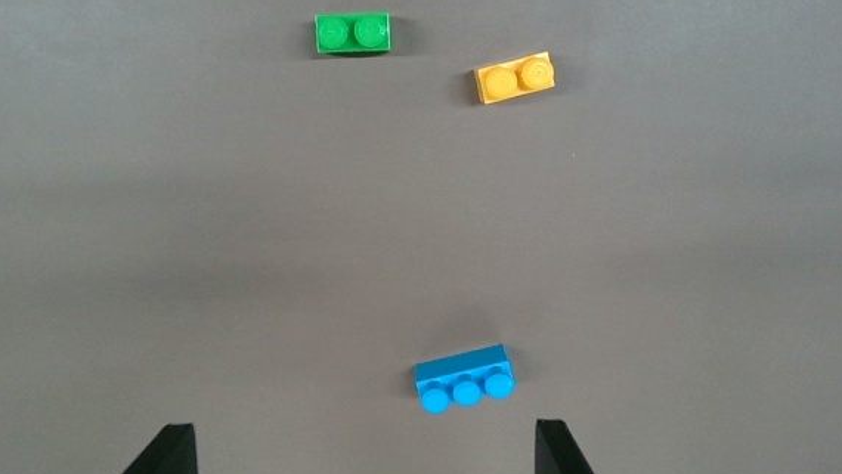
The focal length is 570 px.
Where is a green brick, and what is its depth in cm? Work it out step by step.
Location: (339, 33)
Opposite edges: (317, 34), (389, 31)
Size in the image = √((389 - 317)² + (34 - 31)²) = 72 px
Real size ≈ 5.9 cm
Distance from the camera = focal length · real size / size in the image = 570 · 5.9 / 72 = 46.7 cm
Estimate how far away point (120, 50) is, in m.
0.520
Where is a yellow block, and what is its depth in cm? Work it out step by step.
Location: (516, 77)
Opposite edges: (477, 88), (553, 68)
Size in the image = √((553 - 477)² + (88 - 68)²) = 79 px
Real size ≈ 6.5 cm
Distance from the camera = focal length · real size / size in the image = 570 · 6.5 / 79 = 46.9 cm
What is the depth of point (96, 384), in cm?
59.9
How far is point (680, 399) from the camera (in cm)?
60.7
